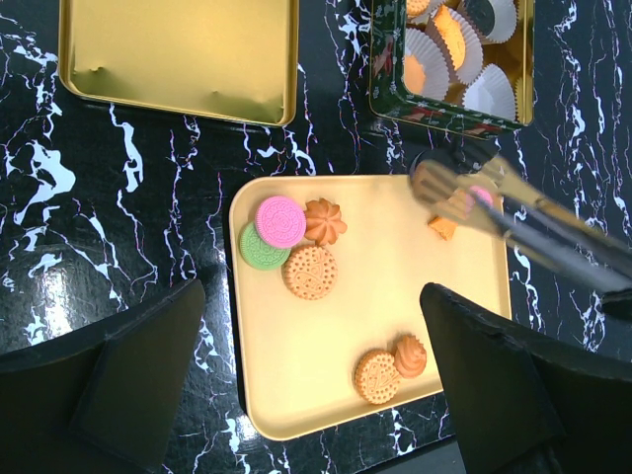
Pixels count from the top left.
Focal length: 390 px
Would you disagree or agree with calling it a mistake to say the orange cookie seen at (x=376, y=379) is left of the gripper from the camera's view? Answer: agree
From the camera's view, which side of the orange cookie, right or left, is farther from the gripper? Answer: right
